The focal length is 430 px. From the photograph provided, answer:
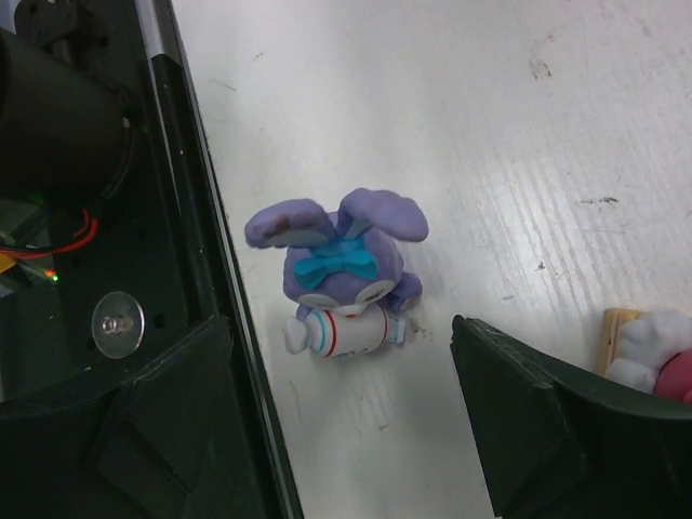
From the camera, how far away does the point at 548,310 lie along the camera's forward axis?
14.7 cm

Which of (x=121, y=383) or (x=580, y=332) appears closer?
(x=121, y=383)

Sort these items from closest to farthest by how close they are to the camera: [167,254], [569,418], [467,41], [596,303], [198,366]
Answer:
[569,418] → [198,366] → [596,303] → [467,41] → [167,254]

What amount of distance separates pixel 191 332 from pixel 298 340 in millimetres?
32

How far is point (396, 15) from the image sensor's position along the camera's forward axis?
0.173 m

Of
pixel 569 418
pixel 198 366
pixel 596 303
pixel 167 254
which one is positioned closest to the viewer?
pixel 569 418

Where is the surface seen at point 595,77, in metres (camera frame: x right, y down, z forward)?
(0.089, -0.064, 0.148)

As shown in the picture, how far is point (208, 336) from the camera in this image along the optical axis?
127mm

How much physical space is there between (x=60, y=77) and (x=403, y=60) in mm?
133

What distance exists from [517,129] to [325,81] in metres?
0.081

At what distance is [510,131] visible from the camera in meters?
0.156

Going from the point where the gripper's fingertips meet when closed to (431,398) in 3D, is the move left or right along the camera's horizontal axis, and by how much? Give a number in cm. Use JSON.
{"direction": "right", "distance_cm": 3.5}

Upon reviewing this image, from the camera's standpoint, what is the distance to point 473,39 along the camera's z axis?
16.3 cm

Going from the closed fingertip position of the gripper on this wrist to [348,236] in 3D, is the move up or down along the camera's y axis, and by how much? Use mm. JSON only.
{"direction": "up", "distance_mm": 24}

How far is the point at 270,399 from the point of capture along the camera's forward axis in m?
0.177

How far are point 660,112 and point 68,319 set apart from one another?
0.840ft

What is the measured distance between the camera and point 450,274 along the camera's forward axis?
0.158 metres

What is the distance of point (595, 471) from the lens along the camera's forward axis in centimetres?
6.6

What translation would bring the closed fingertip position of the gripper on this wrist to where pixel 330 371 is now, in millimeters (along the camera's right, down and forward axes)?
(-2, 26, 20)

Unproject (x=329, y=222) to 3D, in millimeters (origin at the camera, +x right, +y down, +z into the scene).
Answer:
(-3, -8, 98)

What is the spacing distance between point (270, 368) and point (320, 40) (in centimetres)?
14.2

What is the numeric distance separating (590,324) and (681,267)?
0.033 metres

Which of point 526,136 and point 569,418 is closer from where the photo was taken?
point 569,418

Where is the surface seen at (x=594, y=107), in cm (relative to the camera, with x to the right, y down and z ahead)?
(8.8, -5.3, 14.8)

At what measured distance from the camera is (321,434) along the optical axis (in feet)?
0.552

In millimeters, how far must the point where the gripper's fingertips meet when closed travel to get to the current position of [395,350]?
31

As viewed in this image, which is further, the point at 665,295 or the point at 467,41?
the point at 467,41
